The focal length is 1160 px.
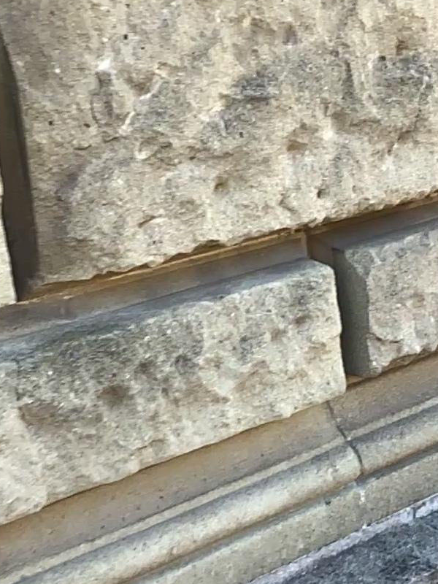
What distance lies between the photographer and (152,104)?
5.09ft

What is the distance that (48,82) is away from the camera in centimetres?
148

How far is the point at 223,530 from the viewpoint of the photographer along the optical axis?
176 centimetres

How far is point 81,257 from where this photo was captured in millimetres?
1531

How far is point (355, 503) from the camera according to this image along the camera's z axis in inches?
75.4

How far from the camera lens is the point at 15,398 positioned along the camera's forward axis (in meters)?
1.46

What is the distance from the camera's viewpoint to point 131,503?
1.68 meters

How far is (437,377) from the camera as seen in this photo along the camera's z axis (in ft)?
6.69

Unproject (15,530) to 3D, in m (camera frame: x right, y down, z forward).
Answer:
(-0.28, 0.33, 1.58)

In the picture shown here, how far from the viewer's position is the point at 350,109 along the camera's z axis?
5.76 ft

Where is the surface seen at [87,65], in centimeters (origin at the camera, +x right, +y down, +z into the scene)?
(-17, -29, 151)
